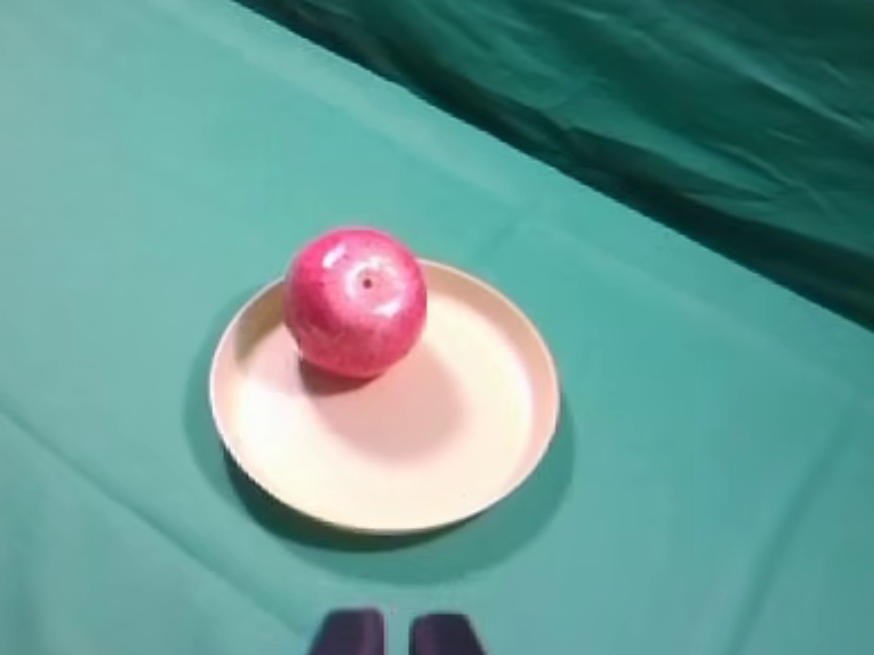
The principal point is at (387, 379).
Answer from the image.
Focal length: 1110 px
Operator: Give three numbers, x, y, z, in millimeters: the position of the apple relative to the camera, with axes x right, y down, z forward.
Robot: [-16, -39, 543]
